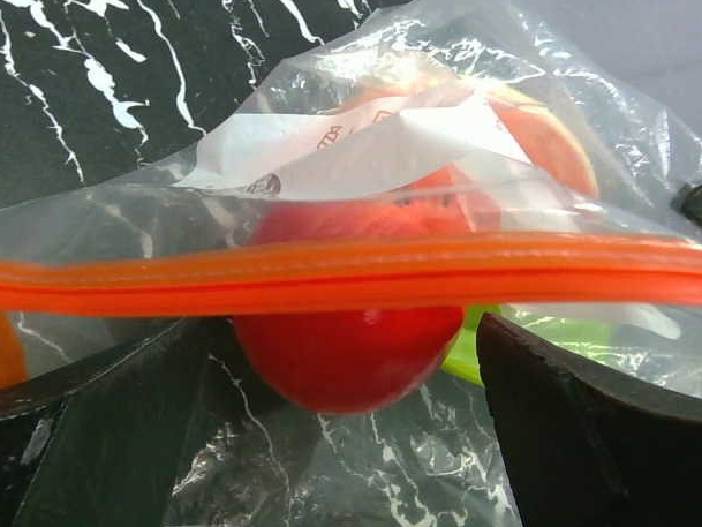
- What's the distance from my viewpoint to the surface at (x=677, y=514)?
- 0.062m
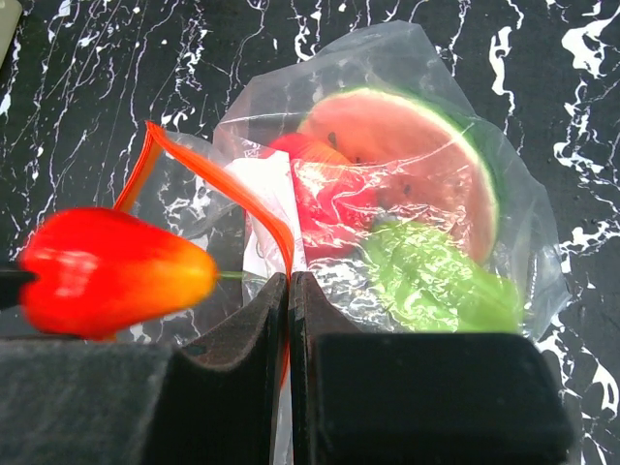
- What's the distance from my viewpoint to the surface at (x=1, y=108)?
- 0.351m
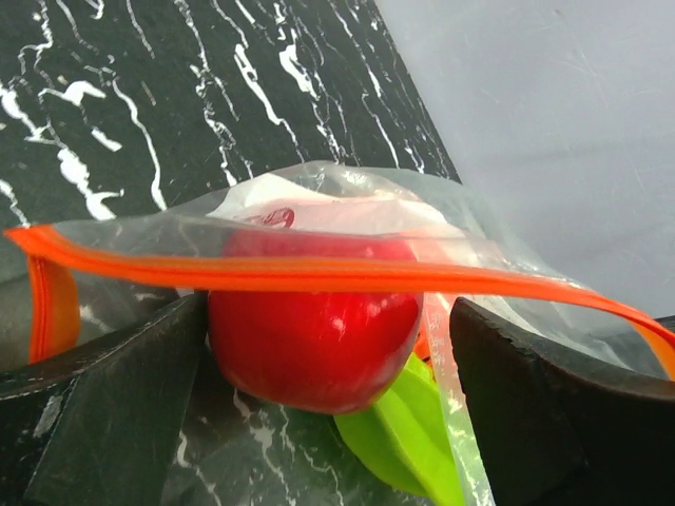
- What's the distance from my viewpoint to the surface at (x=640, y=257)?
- 0.461m
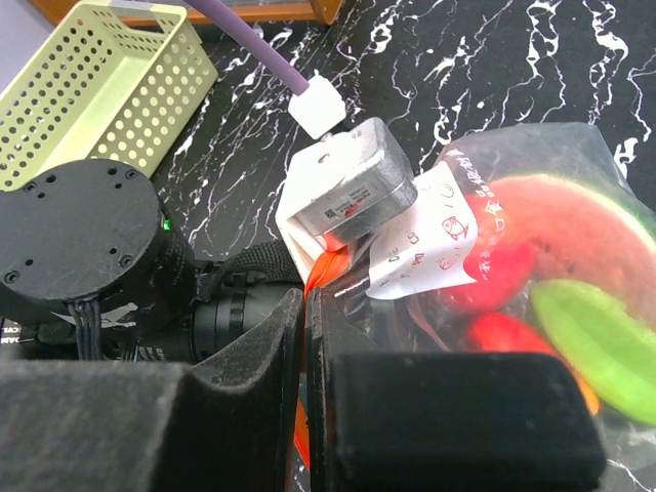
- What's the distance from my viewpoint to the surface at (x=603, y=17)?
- 0.362m
